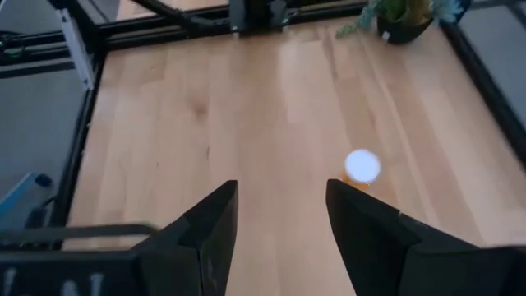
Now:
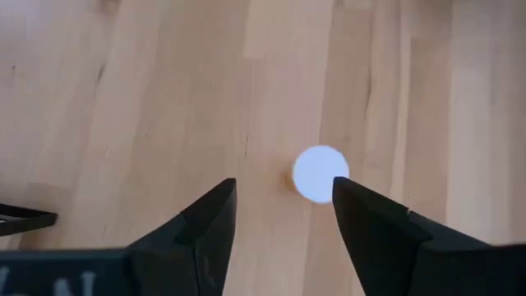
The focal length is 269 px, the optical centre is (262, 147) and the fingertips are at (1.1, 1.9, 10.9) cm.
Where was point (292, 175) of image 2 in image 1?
[347, 170]
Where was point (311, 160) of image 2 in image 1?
[356, 159]
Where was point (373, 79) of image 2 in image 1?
[373, 113]
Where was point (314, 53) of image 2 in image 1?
[331, 108]
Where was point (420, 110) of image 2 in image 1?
[410, 122]
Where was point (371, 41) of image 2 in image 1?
[362, 93]
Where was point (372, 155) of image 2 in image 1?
[391, 156]
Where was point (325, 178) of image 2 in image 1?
[368, 168]
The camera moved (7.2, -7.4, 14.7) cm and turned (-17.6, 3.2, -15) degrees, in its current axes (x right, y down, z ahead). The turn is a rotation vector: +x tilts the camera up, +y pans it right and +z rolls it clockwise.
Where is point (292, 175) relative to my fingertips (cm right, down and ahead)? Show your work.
In image 1: (347, 170)
Lens distortion: small
With the camera's turn undone = (347, 170) rotated by (17.6, -3.2, 15) degrees = (334, 107)
Shift in y = 107 - 175 = -68 px
Pixels from centre = 107 - 147 = -40 px
Depth = (focal length × move down - pixels from centre × move ahead) / shift = (269 × (-7.4) - (-40) × 14.7) / (-68) = (-1990.6 - (-588)) / (-68) = -1402.6 / (-68) = 20.6 cm
Right of the camera = (x - centre x) × depth / focal length = (292 - 262) × 20.6 / 269 = 2.3 cm
Down from the camera = (y - centre y) × depth / focal length = (175 - 147) × 20.6 / 269 = 2.1 cm
From the fingertips = (right, down, depth) - fingertips = (2.3, 2.1, 20.6) - (1.1, 1.9, 10.9) = (1.2, 0.2, 9.7) cm
Would closing now pinch that exact spot? no
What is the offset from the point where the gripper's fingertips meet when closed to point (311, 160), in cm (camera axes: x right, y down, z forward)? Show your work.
In image 1: (356, 159)
Lens distortion: small
With the camera's turn undone = (356, 159) rotated by (17.6, -3.2, 15) degrees = (346, 99)
Shift in y = 99 - 160 = -61 px
Pixels from centre = 99 - 147 = -48 px
Depth = (focal length × move down - pixels from centre × move ahead) / shift = (269 × (-7.4) - (-48) × 14.7) / (-61) = (-1990.6 - (-705.6)) / (-61) = -1285 / (-61) = 21.1 cm
Right of the camera = (x - centre x) × depth / focal length = (311 - 262) × 21.1 / 269 = 3.8 cm
Down from the camera = (y - centre y) × depth / focal length = (160 - 147) × 21.1 / 269 = 1.0 cm
From the fingertips = (right, down, depth) - fingertips = (3.8, 1.0, 21.1) - (1.1, 1.9, 10.9) = (2.7, -0.9, 10.2) cm
Would closing now pinch that exact spot? no
